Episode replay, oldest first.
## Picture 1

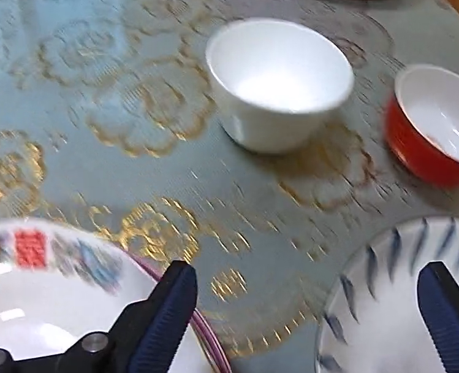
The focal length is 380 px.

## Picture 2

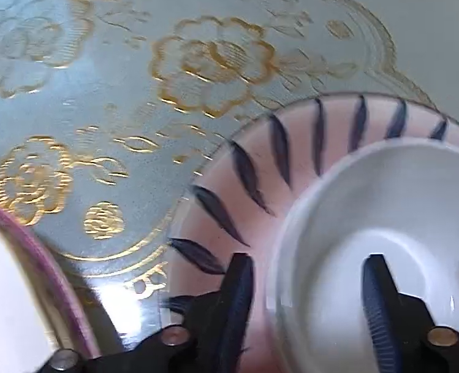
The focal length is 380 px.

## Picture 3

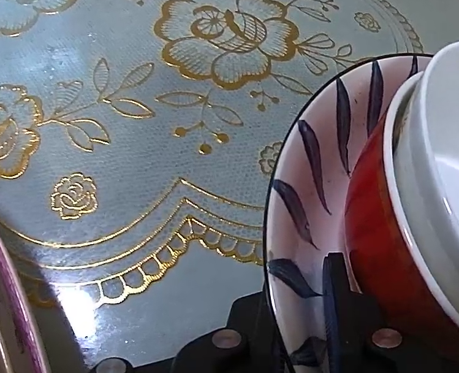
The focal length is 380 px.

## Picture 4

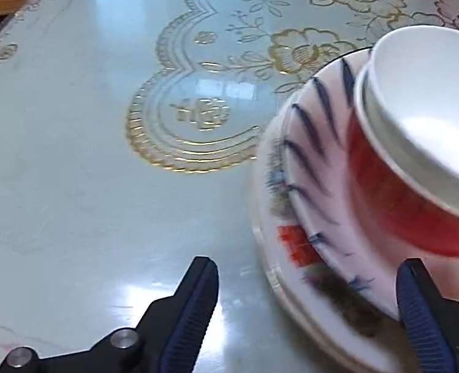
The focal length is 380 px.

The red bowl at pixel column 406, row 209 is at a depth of 5.0 in.
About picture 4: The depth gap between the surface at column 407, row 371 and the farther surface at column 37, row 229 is 3.7 in.
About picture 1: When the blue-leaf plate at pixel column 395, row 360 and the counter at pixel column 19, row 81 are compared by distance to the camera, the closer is the blue-leaf plate.
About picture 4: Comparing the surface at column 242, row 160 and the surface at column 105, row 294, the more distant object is the surface at column 242, row 160.
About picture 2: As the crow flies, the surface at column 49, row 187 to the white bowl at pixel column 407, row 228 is 7.6 in.
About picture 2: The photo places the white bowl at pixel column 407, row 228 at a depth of 5.9 in.
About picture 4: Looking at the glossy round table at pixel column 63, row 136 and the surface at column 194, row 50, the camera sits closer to the glossy round table at pixel column 63, row 136.
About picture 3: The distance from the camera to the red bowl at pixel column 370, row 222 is 3.6 in.
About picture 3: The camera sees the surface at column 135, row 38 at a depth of 7.5 in.
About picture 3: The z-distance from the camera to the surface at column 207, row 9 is 8.3 in.
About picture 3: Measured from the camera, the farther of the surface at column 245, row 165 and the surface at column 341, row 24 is the surface at column 341, row 24.
